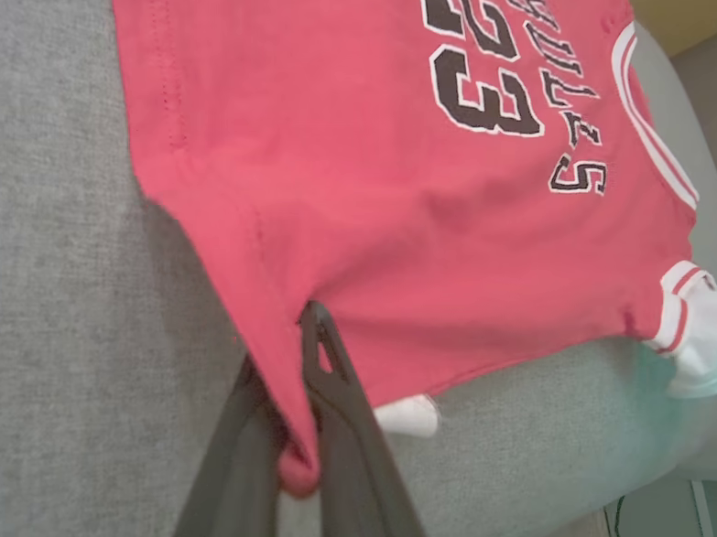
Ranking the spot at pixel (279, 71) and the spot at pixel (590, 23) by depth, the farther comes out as the spot at pixel (590, 23).
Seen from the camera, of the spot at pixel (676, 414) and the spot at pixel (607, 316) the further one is the spot at pixel (676, 414).
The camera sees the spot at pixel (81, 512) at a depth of 4.2 in.
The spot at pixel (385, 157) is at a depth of 7.0 in.
